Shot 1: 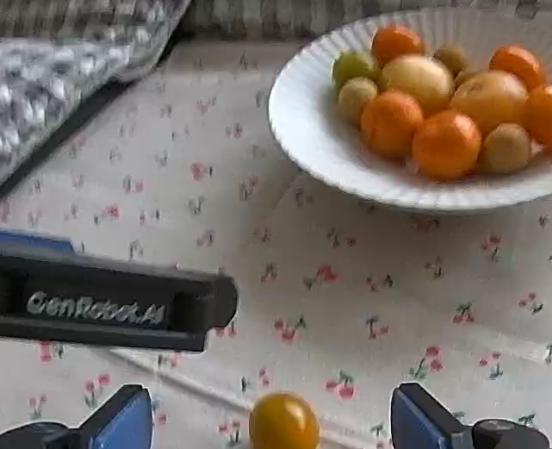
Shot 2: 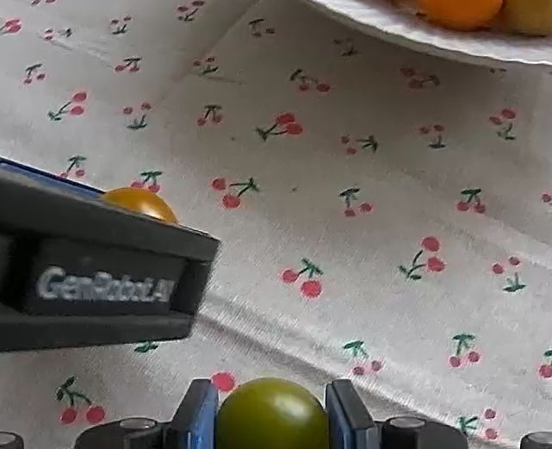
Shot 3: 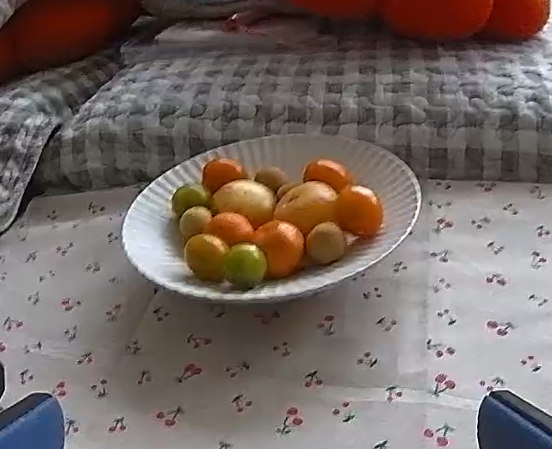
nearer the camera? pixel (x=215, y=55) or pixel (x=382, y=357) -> pixel (x=382, y=357)
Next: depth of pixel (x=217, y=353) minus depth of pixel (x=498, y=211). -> approx. -83 millimeters
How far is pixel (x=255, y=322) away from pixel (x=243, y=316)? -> approx. 11 millimeters
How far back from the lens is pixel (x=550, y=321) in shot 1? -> approx. 283 millimeters
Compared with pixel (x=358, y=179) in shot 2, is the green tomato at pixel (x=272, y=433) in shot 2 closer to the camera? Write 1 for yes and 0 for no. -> 1
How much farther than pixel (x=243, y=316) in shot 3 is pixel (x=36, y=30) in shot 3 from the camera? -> approx. 301 millimeters
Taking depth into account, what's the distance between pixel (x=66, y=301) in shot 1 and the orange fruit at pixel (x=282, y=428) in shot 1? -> approx. 137 millimeters
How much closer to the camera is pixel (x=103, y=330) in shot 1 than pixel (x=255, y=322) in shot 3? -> 268 millimeters
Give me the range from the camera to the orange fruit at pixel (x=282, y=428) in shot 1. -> approx. 248 millimeters
